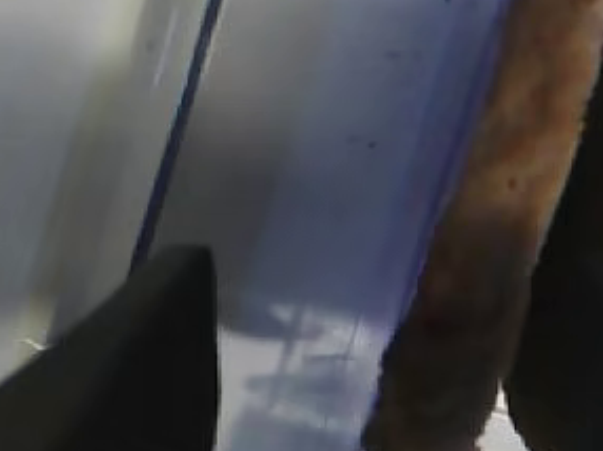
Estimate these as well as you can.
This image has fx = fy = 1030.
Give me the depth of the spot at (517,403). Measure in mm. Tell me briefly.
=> Around 184 millimetres.
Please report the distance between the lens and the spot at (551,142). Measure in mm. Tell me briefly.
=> 133 millimetres from the camera.
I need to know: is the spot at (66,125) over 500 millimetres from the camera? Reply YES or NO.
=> NO
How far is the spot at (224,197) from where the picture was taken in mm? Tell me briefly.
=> 226 millimetres, roughly.
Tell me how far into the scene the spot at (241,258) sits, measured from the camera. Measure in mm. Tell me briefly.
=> Approximately 231 millimetres.
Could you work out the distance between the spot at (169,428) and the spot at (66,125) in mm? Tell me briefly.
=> Looks like 124 millimetres.
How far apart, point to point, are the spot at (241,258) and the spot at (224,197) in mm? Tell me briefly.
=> They're about 14 millimetres apart.
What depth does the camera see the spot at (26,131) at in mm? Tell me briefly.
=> Estimated at 218 millimetres.
